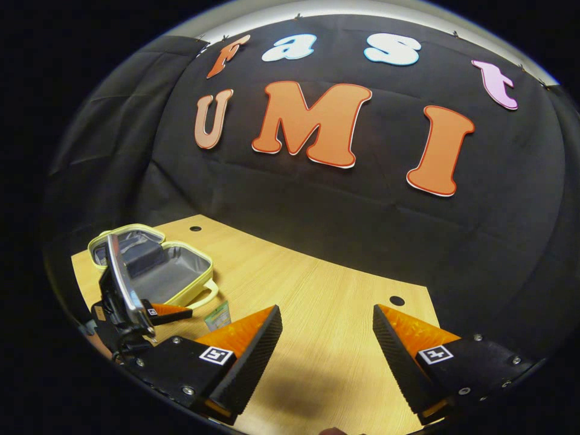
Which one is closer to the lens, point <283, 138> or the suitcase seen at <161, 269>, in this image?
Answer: the suitcase seen at <161, 269>
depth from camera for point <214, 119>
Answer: 684 millimetres
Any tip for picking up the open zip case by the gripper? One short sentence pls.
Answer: Close the lid first if you can, then lift it by its handle so it doesn't flop open.
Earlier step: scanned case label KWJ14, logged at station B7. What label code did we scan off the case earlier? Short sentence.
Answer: The scanned case label was KWJ14.
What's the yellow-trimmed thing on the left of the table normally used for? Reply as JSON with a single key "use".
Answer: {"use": "storing and carrying small items"}
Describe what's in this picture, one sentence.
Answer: A fisheye view shows two black and orange gripper fingers over a light wooden table with an open yellow-trimmed case on the left, and a black cloth backdrop behind it with letters spelling "Fast UMI".
